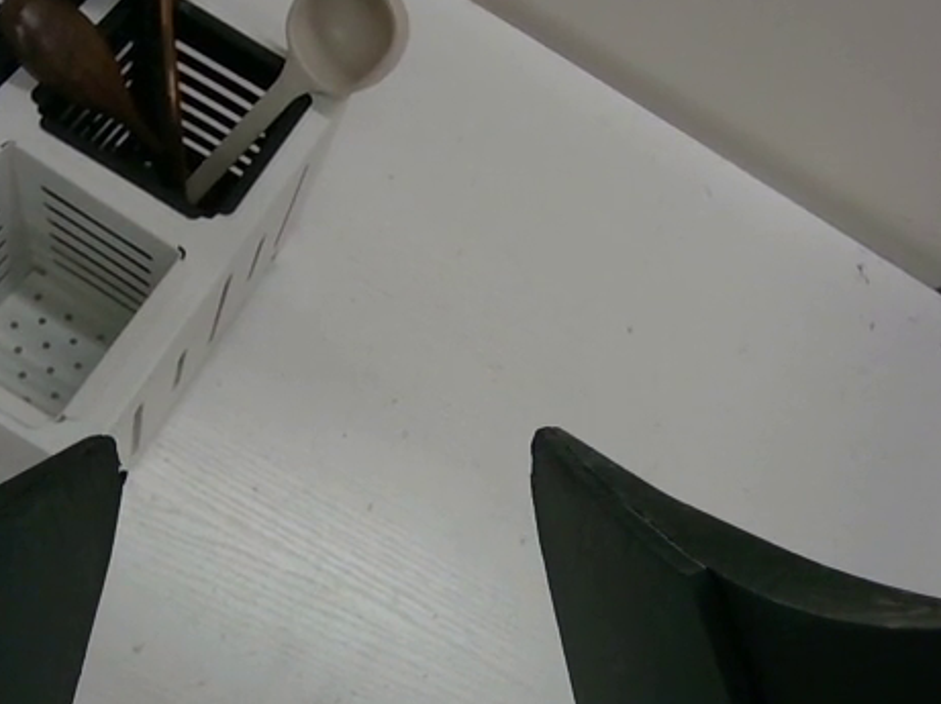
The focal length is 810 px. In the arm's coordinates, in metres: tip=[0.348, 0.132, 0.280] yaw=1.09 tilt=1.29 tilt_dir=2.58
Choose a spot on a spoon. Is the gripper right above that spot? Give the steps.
Spoon: at (56, 43)
Spot straight below the gripper: (190, 596)
Gap right in the image ~ -0.075 m
Gap up in the image ~ 0.172 m
Image right, in the arm's axes = (cos(yaw), sin(yaw)) = (cos(1.09), sin(1.09)) = (0.462, 0.887)
Image up, in the arm's axes = (-sin(yaw), cos(yaw)) = (-0.887, 0.462)
Move = gap right * image right + gap up * image up = -0.075 * (0.462, 0.887) + 0.172 * (-0.887, 0.462) = (-0.187, 0.013) m
Target = tip + move = (0.348, 0.132) + (-0.187, 0.013) = (0.161, 0.145) m
Length of the move = sqrt((-0.187)**2 + 0.013**2) = 0.187 m
Lined up (within 0.02 m)? 0.187 >= 0.02, so no
